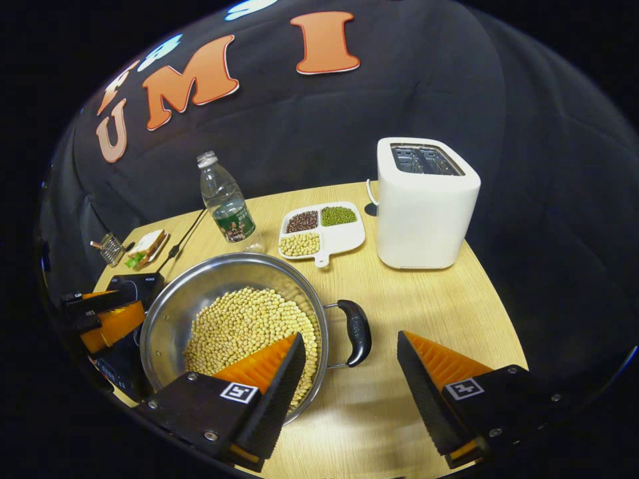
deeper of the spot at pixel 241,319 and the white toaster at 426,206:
spot at pixel 241,319
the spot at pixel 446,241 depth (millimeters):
220
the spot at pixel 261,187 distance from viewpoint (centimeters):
61
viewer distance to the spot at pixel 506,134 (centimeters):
35
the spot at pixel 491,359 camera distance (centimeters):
14
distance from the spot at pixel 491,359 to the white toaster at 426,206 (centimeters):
22
